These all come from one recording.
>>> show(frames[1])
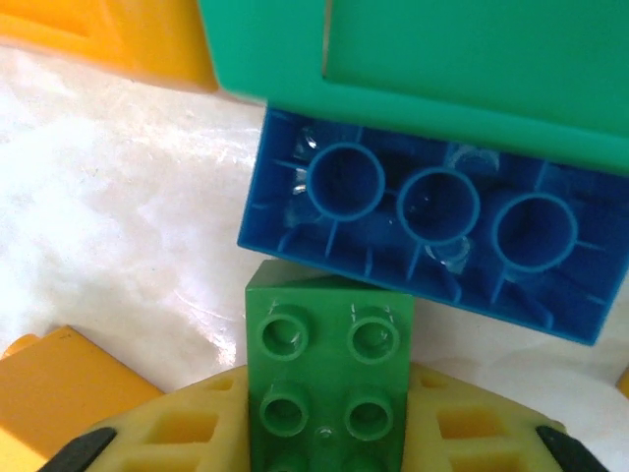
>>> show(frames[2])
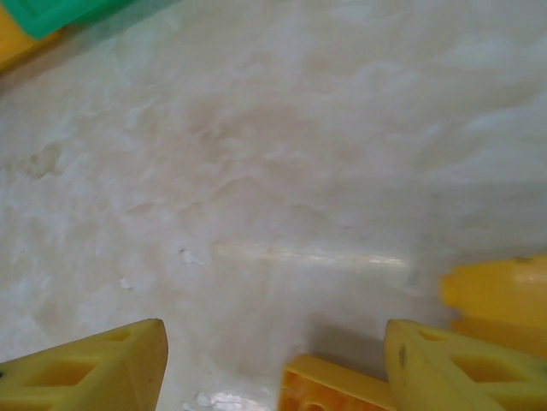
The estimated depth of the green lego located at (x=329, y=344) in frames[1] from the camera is 7.3cm.
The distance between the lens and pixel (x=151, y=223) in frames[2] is 19.9cm.
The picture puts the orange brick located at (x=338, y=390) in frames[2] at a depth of 11.8cm.
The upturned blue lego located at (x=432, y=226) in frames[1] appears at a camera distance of 7.0cm.
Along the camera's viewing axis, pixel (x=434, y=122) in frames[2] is 13.7cm out.
